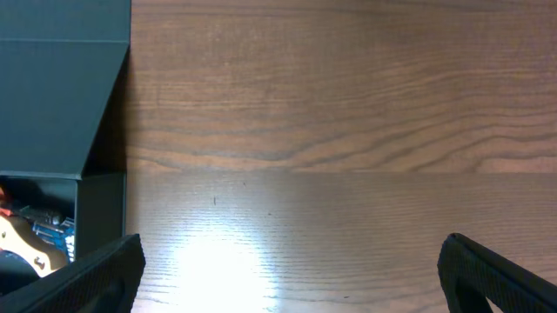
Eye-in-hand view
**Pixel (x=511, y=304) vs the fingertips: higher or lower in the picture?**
Lower.

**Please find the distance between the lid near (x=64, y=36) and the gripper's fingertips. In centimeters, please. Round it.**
About 43 centimeters.

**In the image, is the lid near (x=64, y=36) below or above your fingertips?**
Above.

